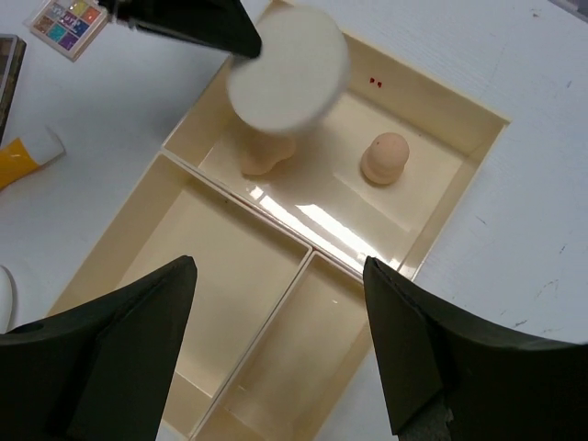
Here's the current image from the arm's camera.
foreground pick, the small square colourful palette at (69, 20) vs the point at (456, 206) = point at (456, 206)
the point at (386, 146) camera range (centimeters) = 29.5
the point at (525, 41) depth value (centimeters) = 35.9
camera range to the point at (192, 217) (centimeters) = 35.0
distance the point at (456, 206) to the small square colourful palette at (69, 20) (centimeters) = 44.7
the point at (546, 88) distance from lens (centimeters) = 35.0
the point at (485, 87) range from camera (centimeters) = 35.4
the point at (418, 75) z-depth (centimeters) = 28.6
